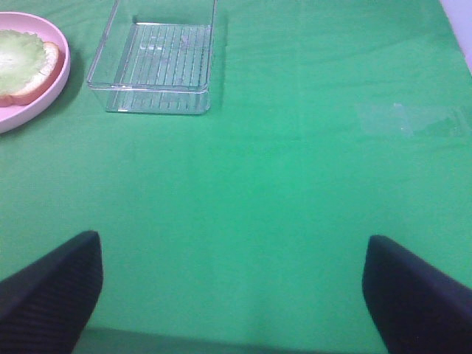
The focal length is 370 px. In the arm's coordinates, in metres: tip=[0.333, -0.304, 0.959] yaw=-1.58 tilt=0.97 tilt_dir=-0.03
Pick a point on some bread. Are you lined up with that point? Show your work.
Bread: pixel (40, 82)
Where the gripper would land if it went straight down: (221, 353)
Error right in the picture ≈ -0.212 m
Error up in the picture ≈ 0.275 m
Picture right, in the arm's axes = (cos(yaw), sin(yaw)) = (cos(-1.58), sin(-1.58)) = (-0.009, -1.000)
Picture up, in the arm's axes = (-sin(yaw), cos(yaw)) = (1.000, -0.009)
Move = error right × picture right + error up × picture up = -0.212 × (-0.009, -1.000) + 0.275 × (1.000, -0.009) = (0.277, 0.210) m
Target = tip + move = (0.333, -0.304) + (0.277, 0.210) = (0.610, -0.094) m
Length of the move = √(0.277² + 0.210²) = 0.348 m
Lined up (within 0.02 m)? 0.348 ≥ 0.02, so no
